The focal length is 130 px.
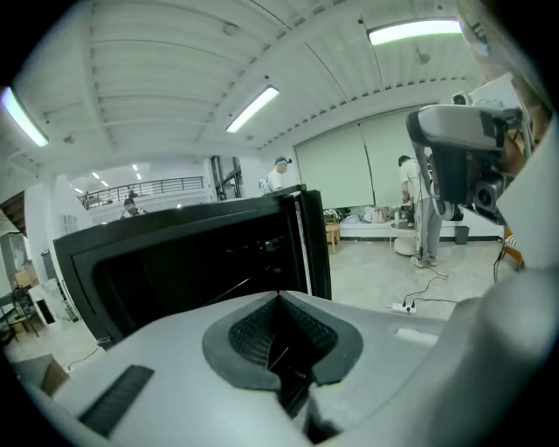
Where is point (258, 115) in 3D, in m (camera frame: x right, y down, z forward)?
(-0.485, -2.319, 2.334)

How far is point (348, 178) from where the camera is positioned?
2.868 meters

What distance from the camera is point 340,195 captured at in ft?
10.276

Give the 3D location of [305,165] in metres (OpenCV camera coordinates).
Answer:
(0.678, -1.640, 3.470)

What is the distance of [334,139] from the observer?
2759mm

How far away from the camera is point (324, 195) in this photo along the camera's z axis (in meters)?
3.397

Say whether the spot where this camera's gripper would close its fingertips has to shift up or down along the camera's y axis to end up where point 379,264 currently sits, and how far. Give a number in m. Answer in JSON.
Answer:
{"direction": "down", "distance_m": 0.588}

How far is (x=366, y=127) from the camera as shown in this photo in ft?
7.374

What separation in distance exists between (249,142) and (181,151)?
1883mm

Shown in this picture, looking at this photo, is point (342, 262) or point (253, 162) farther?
point (253, 162)

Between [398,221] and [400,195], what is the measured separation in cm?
60.2

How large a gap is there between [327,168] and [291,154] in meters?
1.077

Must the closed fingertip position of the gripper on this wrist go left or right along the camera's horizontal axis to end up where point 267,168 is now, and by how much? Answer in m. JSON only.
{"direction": "left", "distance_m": 0.433}

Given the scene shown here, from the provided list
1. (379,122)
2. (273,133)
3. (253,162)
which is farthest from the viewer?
(253,162)

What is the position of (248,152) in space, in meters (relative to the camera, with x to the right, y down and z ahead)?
(-1.010, -2.250, 3.774)

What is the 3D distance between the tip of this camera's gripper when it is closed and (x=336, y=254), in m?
2.632

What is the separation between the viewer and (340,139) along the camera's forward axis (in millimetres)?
2689

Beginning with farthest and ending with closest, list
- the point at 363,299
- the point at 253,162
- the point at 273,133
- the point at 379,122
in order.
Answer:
the point at 253,162 → the point at 273,133 → the point at 379,122 → the point at 363,299

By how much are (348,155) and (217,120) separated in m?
2.915

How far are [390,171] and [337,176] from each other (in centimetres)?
123.5

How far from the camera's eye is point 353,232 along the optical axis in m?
2.862

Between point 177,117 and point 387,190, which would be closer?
point 177,117

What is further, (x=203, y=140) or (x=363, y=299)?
(x=203, y=140)

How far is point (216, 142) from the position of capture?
116.29 inches

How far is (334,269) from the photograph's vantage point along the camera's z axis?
6.525ft

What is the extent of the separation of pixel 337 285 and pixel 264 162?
157.35 inches

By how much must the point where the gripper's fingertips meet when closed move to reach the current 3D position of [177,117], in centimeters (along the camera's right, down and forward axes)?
(-186.5, -198.4, 151.4)
